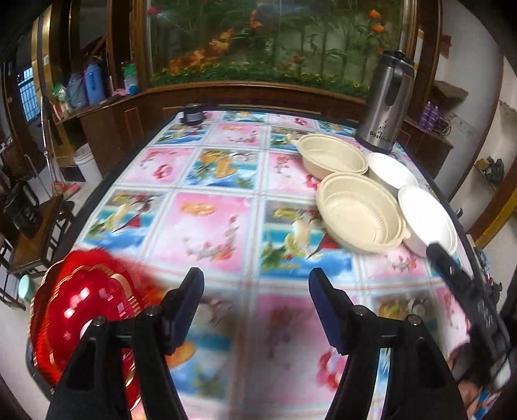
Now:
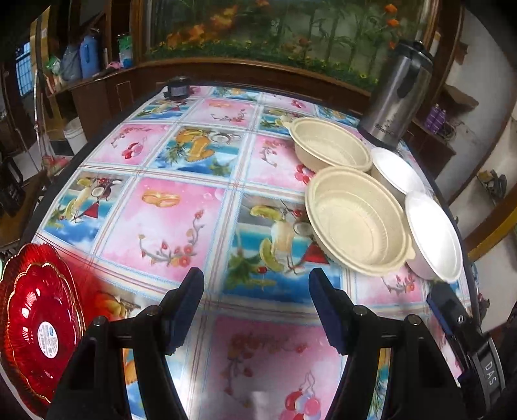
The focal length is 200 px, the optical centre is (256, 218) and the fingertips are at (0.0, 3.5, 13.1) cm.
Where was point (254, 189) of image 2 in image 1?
[275, 197]
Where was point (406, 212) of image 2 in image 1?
[399, 203]
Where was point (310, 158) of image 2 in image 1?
[316, 168]
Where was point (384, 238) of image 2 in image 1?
[383, 226]
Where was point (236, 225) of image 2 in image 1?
[264, 225]
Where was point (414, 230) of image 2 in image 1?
[406, 215]
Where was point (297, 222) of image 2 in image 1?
[312, 219]
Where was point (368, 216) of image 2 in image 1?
[368, 210]
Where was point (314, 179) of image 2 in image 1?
[321, 185]
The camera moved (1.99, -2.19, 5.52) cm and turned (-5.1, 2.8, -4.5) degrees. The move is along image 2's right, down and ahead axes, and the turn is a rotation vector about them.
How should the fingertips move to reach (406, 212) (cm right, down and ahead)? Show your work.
Match in image 1: (399, 203)
Lens distortion: too large to triangulate
Depth by eye ≈ 19.9 cm
Right of the camera ≈ 18.9 cm
Down from the camera ≈ -0.7 cm
Offset = (right, down, depth) − fingertips = (18.9, -0.7, 19.9) − (0.0, 3.5, 13.1) = (18.9, -4.2, 6.8) cm
Between the fingers? no
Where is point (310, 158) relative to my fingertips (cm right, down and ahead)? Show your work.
Match in image 1: (316, 168)
Lens distortion: small
With the camera's turn undone = (316, 168) rotated by (5.1, -2.8, 4.5) degrees = (311, 154)
Shift in y = 154 − 158 = -4 px, too small to triangulate
Depth by eye ≈ 26.0 cm
Right of the camera ≈ 7.5 cm
Down from the camera ≈ -8.3 cm
Offset = (right, down, depth) − fingertips = (7.5, -8.3, 26.0) − (0.0, 3.5, 13.1) = (7.5, -11.8, 12.9) cm
Between the fingers? no
